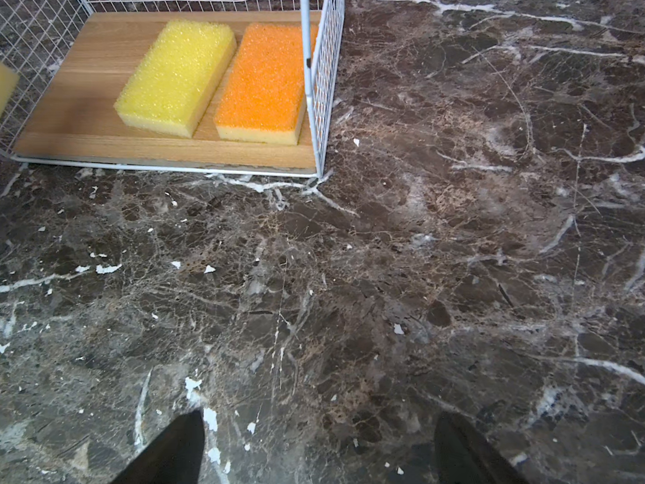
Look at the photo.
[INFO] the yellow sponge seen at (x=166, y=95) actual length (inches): 4.7
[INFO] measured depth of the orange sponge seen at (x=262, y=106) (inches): 9.9
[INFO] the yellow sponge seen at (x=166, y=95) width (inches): 2.9
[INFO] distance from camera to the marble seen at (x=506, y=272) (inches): 8.6
